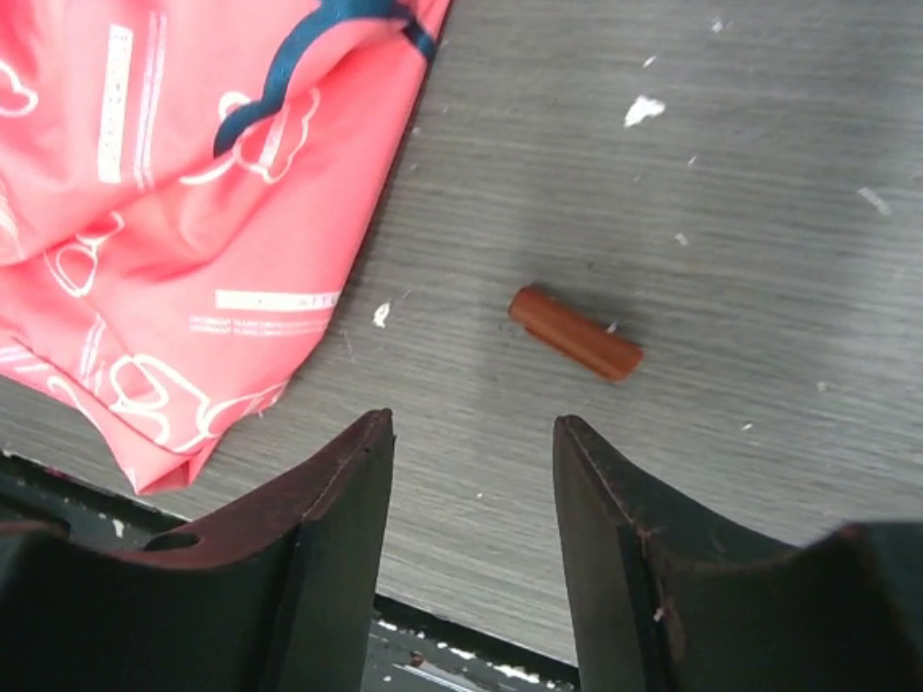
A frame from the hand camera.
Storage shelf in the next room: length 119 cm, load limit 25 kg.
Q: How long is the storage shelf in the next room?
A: The storage shelf is 119 cm long.
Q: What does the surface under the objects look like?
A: Grey, wood-grained, with pale chips and marks
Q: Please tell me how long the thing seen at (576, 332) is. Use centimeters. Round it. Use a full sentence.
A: At full length, the thing seen at (576, 332) measures close to 4 centimeters.
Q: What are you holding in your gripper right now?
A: Nothing, the jaws are empty
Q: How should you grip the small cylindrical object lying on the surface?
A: Gently, across its narrow width
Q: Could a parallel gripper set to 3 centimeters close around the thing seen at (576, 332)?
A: Yes
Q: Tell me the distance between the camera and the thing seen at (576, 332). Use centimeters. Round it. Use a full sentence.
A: The image puts the thing seen at (576, 332) at a depth of 19 centimeters.
